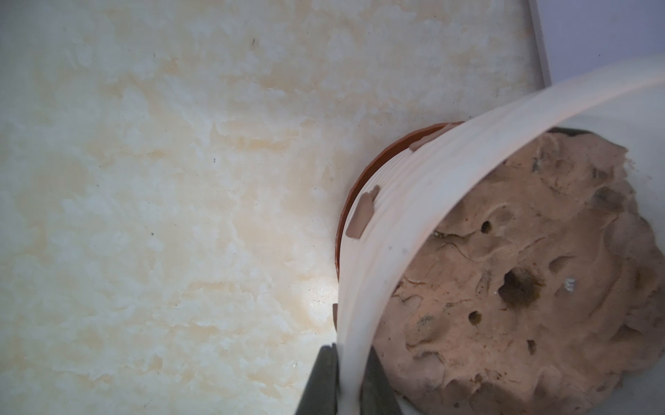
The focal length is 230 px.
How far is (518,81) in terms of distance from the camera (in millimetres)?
207

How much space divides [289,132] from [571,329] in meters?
0.229

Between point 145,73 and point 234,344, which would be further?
point 234,344

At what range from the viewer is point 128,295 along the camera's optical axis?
0.243 meters

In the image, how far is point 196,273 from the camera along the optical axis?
0.239 meters

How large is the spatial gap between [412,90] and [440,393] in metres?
0.214

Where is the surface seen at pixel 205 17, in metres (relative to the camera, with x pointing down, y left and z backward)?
(-0.154, 0.110, -0.191)

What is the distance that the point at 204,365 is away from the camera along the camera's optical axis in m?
0.265

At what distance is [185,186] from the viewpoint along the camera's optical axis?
0.219 m

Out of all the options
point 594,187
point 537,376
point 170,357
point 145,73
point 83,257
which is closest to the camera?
point 594,187

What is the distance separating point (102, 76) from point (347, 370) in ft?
0.938

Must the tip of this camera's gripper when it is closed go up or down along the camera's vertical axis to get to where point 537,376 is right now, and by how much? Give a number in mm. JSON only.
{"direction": "down", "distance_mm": 31}

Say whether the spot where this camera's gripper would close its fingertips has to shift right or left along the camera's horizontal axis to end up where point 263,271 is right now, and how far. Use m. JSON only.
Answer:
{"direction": "left", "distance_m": 0.078}

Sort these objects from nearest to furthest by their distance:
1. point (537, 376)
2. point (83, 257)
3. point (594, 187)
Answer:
point (594, 187) < point (537, 376) < point (83, 257)

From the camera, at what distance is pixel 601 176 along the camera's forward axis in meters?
0.105

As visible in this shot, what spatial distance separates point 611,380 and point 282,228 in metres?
0.240

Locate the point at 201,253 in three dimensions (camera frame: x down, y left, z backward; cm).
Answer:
(3.4, 13.9, -23.4)

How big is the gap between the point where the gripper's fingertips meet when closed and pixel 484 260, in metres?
0.081

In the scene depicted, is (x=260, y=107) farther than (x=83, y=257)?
No

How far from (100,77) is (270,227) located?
18.4 centimetres

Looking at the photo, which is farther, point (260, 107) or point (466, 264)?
point (260, 107)

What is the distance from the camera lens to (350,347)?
7.0cm

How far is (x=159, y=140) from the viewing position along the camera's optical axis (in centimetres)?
21.0

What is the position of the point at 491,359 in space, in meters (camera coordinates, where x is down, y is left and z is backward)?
(0.074, -0.084, -0.129)

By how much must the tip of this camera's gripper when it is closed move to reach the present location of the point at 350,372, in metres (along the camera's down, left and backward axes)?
(-0.007, -0.003, 0.025)

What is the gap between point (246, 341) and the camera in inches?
10.22

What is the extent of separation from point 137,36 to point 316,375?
273 millimetres
